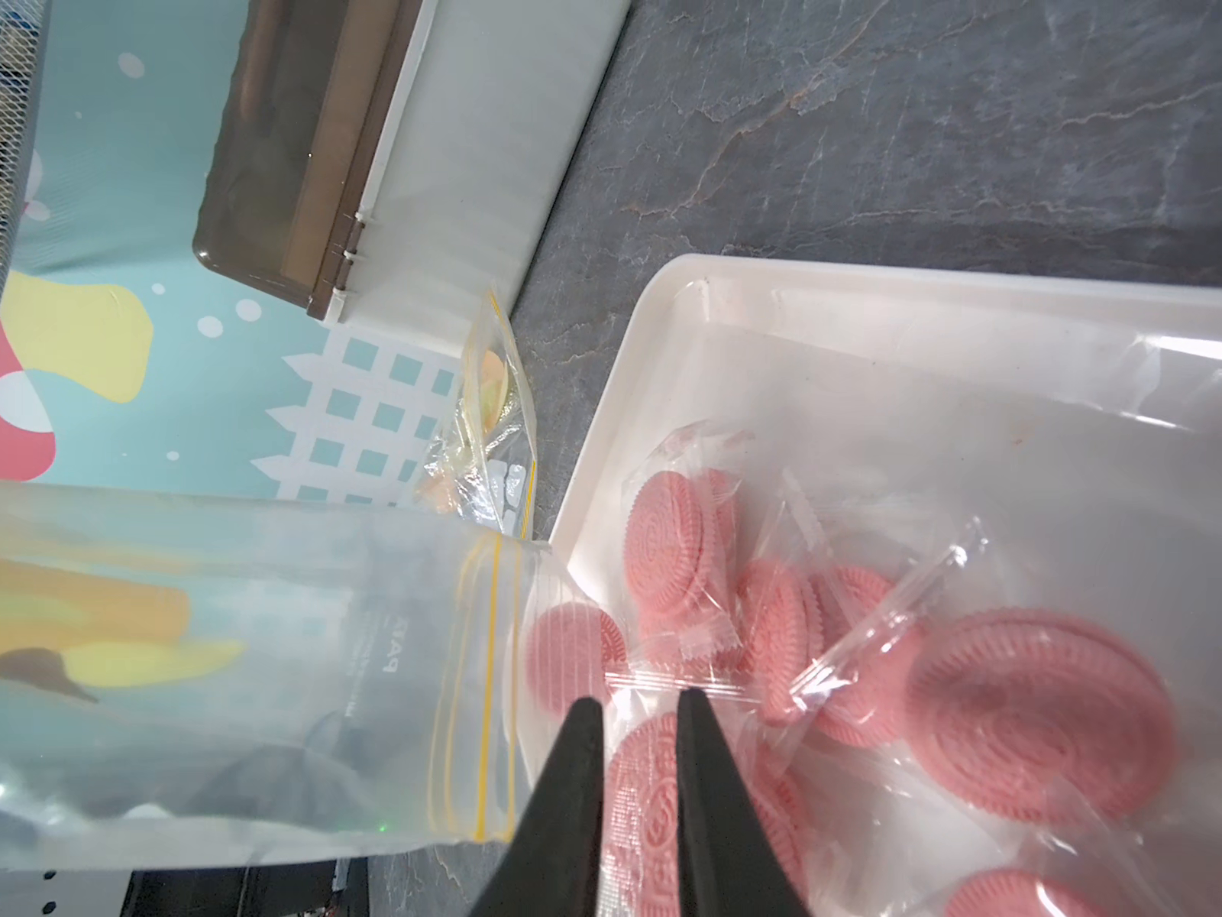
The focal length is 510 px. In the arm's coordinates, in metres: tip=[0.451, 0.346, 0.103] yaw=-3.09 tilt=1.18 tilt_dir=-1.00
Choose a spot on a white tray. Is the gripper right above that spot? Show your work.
White tray: at (1145, 425)
Going straight down, the gripper lands at: (833, 733)
Gap right in the image ~ 0.077 m
Gap up in the image ~ 0.057 m
Image right, in the arm's axes = (cos(yaw), sin(yaw)) = (cos(-3.09), sin(-3.09)) = (-0.999, -0.052)
Image up, in the arm's axes = (-sin(yaw), cos(yaw)) = (0.052, -0.999)
Move = gap right * image right + gap up * image up = 0.077 * (-0.999, -0.052) + 0.057 * (0.052, -0.999) = (-0.074, -0.061) m
New position = tip + move = (0.451, 0.346) + (-0.074, -0.061) = (0.377, 0.285) m
Distance to move = sqrt((-0.074)**2 + (-0.061)**2) = 0.096 m
Lined up (within 0.02 m)? 0.096 >= 0.02, so no
